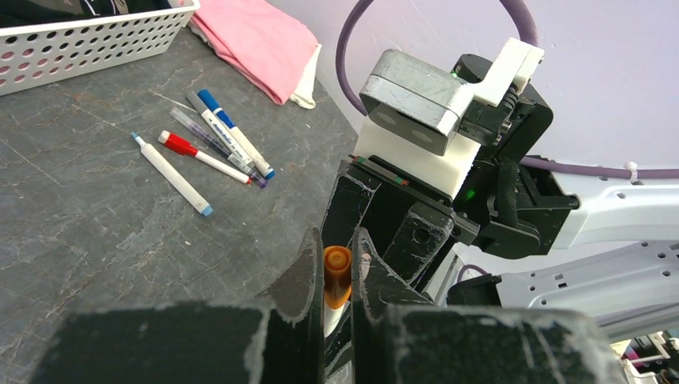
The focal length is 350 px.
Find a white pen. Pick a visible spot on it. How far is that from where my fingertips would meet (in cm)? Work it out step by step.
Where the fingertips would meet: at (340, 236), depth ≈ 14.9 cm
White pen: at (208, 116), depth ≈ 43.3 cm
Forward = object depth - fingertip depth = 43.3 - 14.9 = 28.4 cm
Right of the fingertips ≈ -16.9 cm
Down from the fingertips ≈ -11.5 cm
Distance = sqrt(forward^2 + right^2 + down^2) = sqrt(28.4^2 + (-16.9)^2 + (-11.5)^2) = 35.0 cm
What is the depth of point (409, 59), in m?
0.14
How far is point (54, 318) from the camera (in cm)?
23.6
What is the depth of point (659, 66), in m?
0.52
